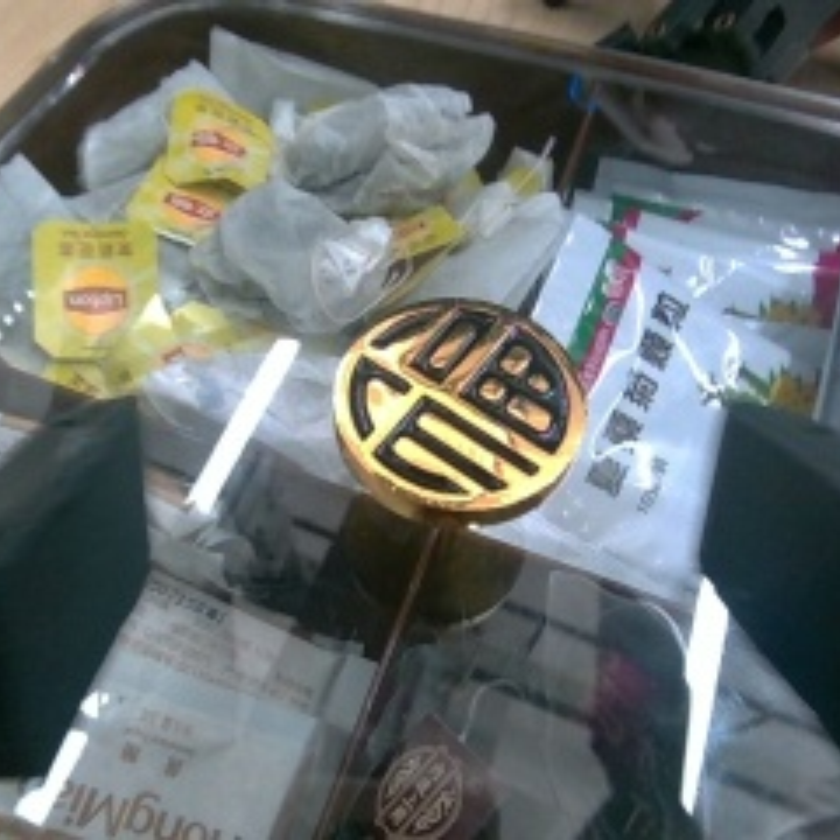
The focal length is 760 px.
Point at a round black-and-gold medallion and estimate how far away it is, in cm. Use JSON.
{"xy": [456, 379], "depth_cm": 9.9}
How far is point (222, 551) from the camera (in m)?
0.139
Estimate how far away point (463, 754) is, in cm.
12.0
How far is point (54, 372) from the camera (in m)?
0.170
